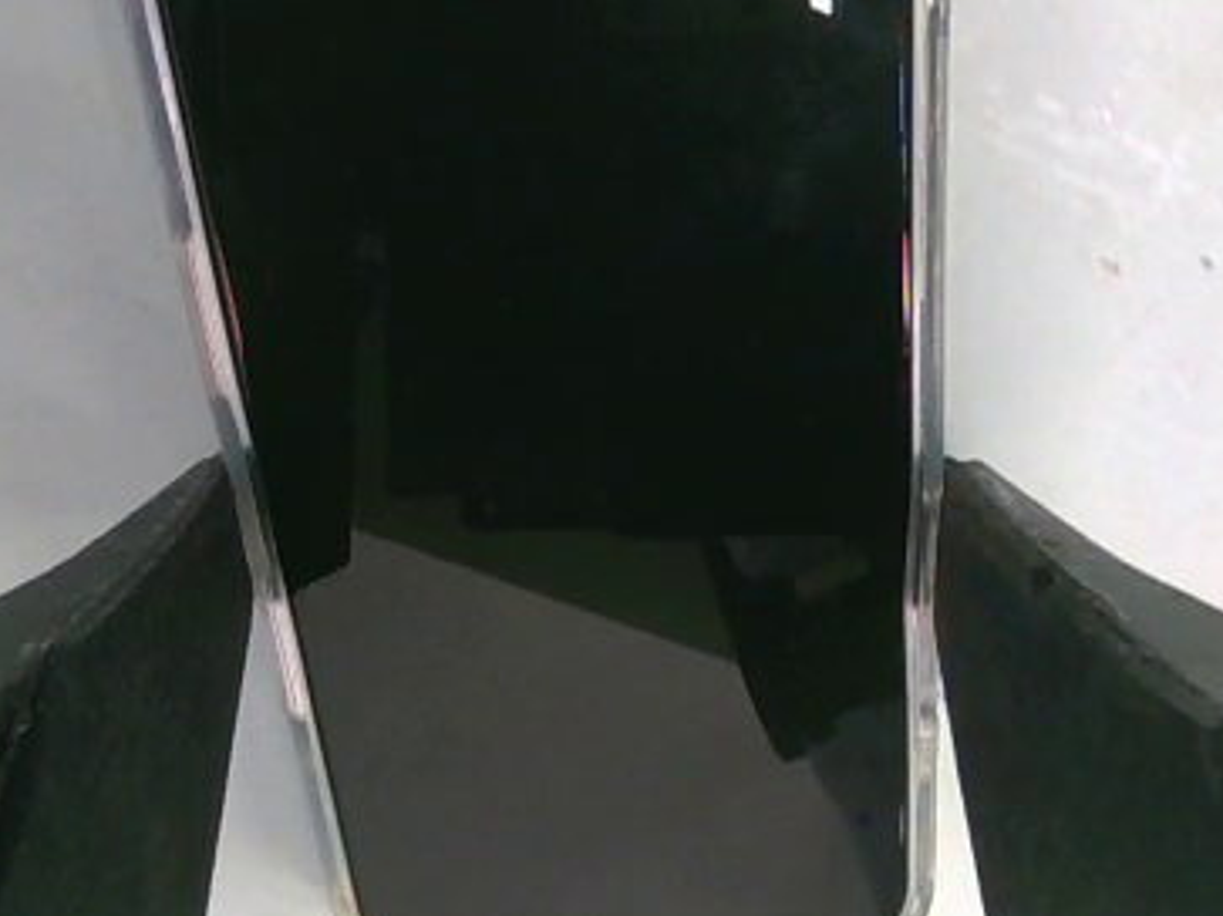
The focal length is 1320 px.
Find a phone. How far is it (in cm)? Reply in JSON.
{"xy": [544, 18], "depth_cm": 12.1}
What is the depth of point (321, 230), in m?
0.129
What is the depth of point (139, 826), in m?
0.103
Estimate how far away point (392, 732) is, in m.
0.154
